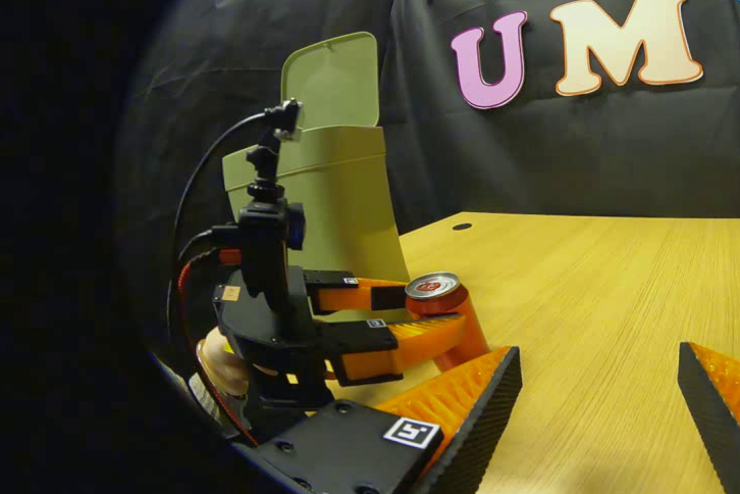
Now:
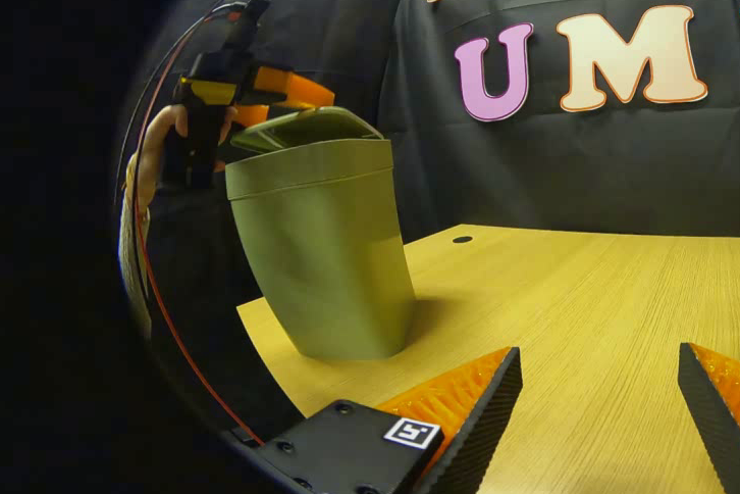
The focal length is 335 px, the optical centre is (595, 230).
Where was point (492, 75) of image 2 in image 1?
[488, 63]
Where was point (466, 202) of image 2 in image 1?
[466, 189]
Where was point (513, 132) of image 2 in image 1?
[510, 118]
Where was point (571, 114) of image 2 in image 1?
[567, 98]
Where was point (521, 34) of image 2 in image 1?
[515, 22]
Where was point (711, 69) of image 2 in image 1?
[706, 51]
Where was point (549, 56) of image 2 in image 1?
[544, 43]
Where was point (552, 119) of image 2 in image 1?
[549, 104]
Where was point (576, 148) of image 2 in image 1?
[573, 132]
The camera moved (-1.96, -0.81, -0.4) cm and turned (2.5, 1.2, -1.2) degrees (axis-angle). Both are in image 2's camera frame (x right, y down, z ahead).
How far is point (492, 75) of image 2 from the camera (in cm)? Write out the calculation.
Match in image 1: (488, 63)
Lens distortion: too large to triangulate
Depth ~ 82.1 cm
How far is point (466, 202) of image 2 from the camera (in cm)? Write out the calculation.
Match in image 1: (466, 189)
Lens distortion: too large to triangulate
Depth ~ 98.2 cm
